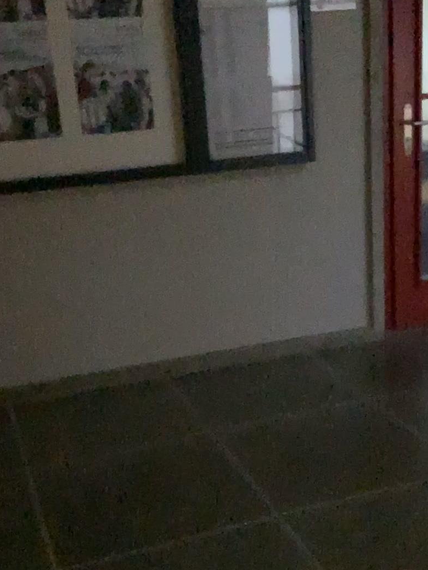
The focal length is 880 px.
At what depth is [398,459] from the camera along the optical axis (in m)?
2.96

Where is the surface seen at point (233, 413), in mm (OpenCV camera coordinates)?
(77, 509, 3448)

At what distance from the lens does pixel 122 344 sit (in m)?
3.85

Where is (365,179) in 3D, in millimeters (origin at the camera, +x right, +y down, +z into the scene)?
(692, -481, 4013)

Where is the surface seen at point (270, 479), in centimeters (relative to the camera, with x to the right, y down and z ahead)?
(19, 65, 290)

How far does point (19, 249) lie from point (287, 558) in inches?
70.8

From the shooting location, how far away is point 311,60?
12.6 feet

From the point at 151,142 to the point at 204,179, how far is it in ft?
0.91

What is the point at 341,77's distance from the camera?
388 cm

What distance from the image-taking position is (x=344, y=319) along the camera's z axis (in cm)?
415

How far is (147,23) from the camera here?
3.58 meters

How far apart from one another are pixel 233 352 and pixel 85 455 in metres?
1.05

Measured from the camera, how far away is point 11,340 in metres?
3.70

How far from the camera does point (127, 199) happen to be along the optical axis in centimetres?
373

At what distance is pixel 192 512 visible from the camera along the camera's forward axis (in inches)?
108
